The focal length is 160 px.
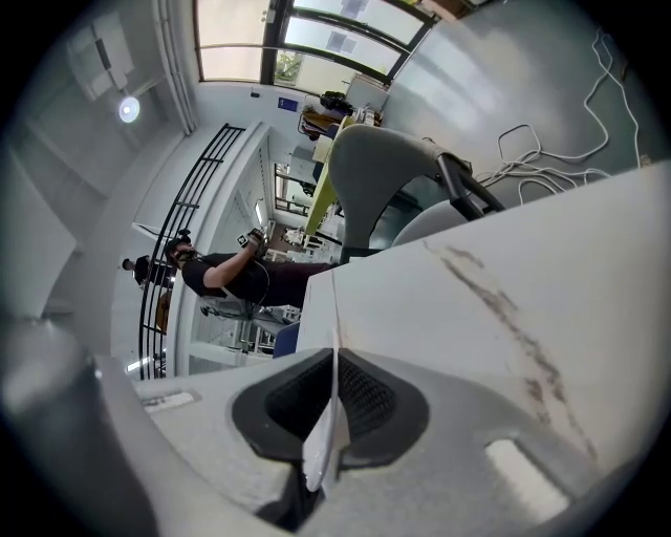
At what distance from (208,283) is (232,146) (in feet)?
13.494

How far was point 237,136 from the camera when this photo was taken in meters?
2.886

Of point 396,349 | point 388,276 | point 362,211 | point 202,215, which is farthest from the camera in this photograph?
point 202,215

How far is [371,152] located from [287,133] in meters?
4.482

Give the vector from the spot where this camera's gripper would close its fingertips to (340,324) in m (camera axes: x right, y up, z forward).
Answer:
(0.010, -0.007, 0.064)

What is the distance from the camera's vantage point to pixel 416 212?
1.076 metres

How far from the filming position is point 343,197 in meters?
0.546

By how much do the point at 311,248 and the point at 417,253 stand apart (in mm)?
5291

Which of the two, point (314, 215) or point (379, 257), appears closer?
point (379, 257)

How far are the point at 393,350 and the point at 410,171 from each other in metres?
0.482

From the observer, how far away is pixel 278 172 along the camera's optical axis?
4.694 metres

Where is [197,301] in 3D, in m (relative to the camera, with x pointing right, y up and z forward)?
(-2.420, -0.541, 2.204)

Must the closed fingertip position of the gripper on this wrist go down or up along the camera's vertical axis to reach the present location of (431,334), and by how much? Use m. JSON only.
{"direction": "up", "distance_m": 0.022}

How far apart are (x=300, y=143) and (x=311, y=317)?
4.792 meters

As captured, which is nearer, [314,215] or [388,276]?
[388,276]

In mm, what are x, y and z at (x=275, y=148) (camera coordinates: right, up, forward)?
(-1763, 3476, 3695)

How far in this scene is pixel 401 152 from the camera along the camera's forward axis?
31.7 cm

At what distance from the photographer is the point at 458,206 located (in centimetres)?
18.7

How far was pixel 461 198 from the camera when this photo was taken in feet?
0.583

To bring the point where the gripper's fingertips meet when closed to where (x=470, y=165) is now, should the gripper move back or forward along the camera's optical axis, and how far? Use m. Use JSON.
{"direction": "forward", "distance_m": 0.127}

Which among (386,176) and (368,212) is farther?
(368,212)

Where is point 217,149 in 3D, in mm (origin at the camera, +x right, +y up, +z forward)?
(-2862, 2897, 2702)

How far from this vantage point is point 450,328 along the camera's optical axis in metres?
0.062

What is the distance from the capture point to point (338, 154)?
0.428m

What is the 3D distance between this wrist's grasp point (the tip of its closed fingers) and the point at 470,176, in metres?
0.370

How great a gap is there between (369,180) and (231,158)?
376.6cm

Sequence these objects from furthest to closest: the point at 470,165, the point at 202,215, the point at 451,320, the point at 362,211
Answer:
the point at 202,215 → the point at 362,211 → the point at 470,165 → the point at 451,320
